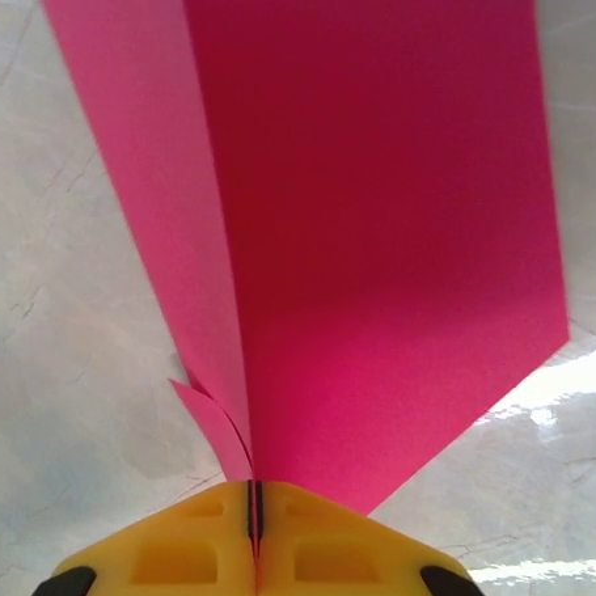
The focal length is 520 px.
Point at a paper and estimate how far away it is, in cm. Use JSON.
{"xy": [330, 170], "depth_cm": 9.7}
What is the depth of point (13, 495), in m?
0.232
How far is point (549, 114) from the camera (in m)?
0.086
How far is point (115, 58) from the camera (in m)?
0.111
